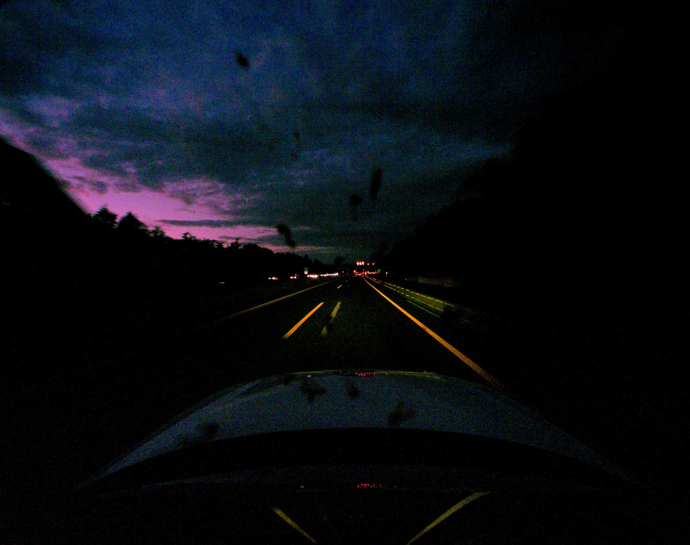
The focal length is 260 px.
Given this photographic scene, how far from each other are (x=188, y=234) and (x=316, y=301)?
7185cm

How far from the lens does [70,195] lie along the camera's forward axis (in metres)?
9.92

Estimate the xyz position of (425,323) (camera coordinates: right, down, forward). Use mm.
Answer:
(2183, 1489, 7445)

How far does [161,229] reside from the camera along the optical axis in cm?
5530

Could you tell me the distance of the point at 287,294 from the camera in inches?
706

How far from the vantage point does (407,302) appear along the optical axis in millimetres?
12433

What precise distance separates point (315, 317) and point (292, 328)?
1728 mm

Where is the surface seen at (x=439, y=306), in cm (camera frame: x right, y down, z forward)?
(319, 126, 915)

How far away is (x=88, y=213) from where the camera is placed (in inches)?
427

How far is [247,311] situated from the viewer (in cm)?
1029

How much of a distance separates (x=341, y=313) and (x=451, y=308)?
12.6 ft

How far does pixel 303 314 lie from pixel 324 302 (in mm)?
3857

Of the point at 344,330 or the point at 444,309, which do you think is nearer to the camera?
the point at 344,330

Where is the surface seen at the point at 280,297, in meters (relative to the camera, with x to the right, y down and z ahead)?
(-4.38, 1.63, 16.25)

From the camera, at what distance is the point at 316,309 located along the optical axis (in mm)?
10636

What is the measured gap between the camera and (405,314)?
358 inches

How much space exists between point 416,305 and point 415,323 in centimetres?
400

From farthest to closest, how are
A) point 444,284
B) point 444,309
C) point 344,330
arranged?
point 444,284
point 444,309
point 344,330

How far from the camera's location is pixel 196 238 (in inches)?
3109

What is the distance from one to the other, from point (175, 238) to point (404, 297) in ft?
260

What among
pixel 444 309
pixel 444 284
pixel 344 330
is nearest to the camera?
pixel 344 330
